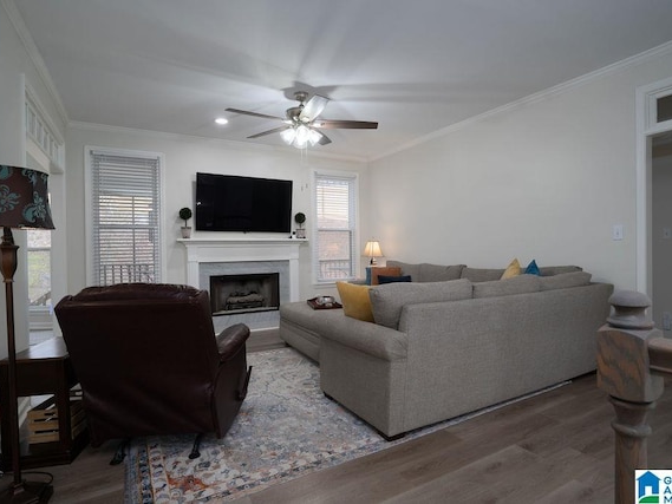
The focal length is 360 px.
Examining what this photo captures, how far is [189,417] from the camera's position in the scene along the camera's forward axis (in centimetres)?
210

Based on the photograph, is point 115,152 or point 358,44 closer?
point 358,44

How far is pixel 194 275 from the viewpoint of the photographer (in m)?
5.22

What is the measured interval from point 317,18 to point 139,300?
7.31 ft

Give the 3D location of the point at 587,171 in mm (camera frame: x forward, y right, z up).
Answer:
(3476, 2452, 781)

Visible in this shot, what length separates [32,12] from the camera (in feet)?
8.36

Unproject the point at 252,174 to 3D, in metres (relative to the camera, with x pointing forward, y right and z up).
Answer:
(5.68, -1.29, 1.21)

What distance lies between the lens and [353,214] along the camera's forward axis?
6.55 meters

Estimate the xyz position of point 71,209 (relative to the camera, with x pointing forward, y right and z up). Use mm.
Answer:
(4651, -3304, 531)

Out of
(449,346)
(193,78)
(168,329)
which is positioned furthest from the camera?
(193,78)

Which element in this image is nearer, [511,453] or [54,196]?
[511,453]

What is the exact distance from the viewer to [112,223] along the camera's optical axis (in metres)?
4.88

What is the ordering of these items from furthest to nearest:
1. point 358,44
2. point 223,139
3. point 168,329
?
1. point 223,139
2. point 358,44
3. point 168,329

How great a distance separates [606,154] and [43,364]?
459 cm

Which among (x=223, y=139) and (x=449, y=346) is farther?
(x=223, y=139)

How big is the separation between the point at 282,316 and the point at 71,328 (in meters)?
2.49

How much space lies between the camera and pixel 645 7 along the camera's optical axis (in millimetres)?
2471

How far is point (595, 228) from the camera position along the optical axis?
134 inches

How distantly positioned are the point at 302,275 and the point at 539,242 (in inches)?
140

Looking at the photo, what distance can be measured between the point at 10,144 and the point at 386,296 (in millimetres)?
2645

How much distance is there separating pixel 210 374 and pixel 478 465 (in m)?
1.54

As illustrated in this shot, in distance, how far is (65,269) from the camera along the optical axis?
14.3 ft

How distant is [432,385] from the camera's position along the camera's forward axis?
2.30 meters
